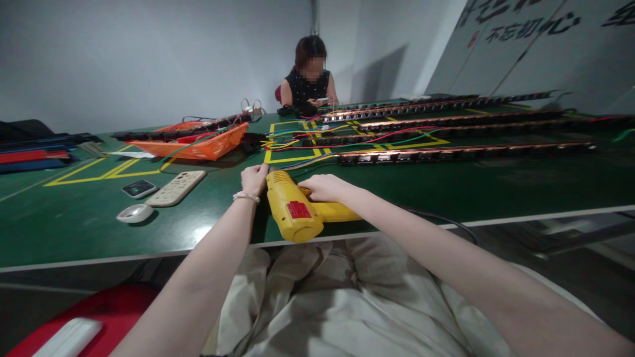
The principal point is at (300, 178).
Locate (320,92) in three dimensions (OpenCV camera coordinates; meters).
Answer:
(0.147, -0.848, 1.176)

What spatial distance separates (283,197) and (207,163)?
0.433m

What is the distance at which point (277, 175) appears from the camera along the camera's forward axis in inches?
13.77

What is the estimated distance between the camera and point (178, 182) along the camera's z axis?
456 mm

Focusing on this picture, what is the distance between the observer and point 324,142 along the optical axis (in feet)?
1.925

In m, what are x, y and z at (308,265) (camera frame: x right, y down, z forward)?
(0.018, 0.267, 0.368)

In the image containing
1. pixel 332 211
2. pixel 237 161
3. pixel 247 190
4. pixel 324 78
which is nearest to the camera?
pixel 332 211

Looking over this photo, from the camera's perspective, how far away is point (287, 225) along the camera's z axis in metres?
0.229

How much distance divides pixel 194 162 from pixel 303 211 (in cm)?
53.6

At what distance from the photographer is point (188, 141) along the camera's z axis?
0.586m

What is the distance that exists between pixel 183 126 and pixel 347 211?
2.996 ft

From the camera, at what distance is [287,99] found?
121.6cm

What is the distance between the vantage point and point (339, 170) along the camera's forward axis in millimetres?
448

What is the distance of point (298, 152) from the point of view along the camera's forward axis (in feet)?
1.898

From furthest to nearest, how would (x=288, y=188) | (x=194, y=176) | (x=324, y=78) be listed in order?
(x=324, y=78) > (x=194, y=176) > (x=288, y=188)

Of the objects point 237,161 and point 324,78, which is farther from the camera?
point 324,78

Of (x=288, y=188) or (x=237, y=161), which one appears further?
(x=237, y=161)

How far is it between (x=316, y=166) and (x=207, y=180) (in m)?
0.323

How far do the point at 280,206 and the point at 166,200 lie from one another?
322 mm

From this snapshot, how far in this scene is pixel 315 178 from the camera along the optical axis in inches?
12.17

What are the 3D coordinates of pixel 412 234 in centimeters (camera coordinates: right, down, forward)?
(14.0, 9.3, 19.8)

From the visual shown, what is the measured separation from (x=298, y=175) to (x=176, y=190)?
0.327 m

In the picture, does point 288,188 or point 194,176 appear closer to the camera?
point 288,188
